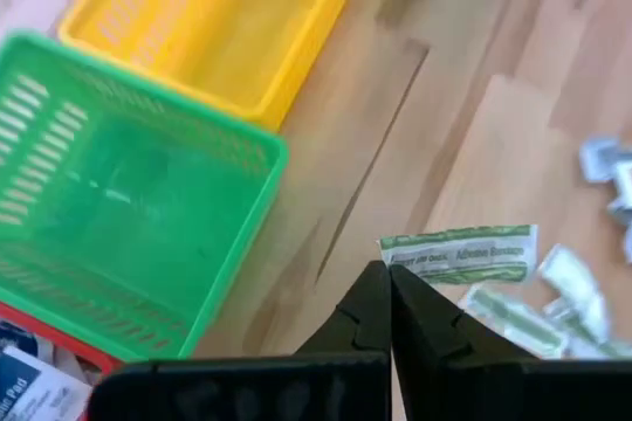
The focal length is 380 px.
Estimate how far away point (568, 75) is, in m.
0.243
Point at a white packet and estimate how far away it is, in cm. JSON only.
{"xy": [563, 270], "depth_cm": 21.3}
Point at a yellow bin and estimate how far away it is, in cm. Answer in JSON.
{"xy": [231, 50], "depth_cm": 24.2}
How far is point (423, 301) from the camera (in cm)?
8.1
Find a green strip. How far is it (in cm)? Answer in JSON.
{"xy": [514, 229], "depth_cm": 12.4}
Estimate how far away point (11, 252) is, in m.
0.194
